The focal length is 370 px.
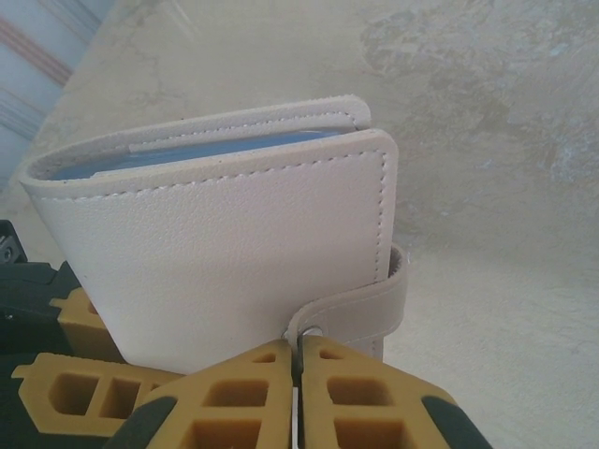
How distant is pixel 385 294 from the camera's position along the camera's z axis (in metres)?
0.092

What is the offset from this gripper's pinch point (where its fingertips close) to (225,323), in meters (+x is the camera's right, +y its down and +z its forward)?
(-0.019, -0.008, 0.000)

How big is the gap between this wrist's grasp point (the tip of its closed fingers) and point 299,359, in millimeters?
11

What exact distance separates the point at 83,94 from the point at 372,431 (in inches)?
24.36

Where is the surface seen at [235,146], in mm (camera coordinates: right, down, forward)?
(-14, -17, 81)

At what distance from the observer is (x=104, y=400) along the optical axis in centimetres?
9.4

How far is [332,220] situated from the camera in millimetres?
79

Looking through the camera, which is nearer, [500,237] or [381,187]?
[381,187]

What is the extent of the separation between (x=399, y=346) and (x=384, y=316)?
7.75 inches

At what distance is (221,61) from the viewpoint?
1.487 feet

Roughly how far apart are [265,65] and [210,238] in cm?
39.1

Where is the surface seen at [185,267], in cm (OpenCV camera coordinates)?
(-2.5, 1.0, 8.2)

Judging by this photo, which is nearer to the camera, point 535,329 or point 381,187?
point 381,187

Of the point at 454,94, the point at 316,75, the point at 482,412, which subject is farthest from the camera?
the point at 316,75

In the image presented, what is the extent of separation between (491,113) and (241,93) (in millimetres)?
261

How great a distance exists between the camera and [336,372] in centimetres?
7.3

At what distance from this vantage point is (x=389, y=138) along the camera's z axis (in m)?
0.071

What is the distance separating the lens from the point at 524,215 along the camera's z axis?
10.73 inches

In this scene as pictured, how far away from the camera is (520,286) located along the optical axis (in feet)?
0.846

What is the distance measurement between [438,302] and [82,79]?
58.3cm

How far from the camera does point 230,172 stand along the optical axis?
2.80 inches

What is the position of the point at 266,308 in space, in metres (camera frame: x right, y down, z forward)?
(-0.008, 0.021, 0.092)

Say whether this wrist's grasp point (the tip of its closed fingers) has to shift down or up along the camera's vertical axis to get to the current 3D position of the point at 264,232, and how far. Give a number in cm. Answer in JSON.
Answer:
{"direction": "up", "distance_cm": 3.2}

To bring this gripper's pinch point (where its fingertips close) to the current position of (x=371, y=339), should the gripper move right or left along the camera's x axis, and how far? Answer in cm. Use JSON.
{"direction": "right", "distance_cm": 1.9}

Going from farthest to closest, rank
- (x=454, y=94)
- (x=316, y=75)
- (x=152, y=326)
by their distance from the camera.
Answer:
(x=316, y=75) > (x=454, y=94) > (x=152, y=326)
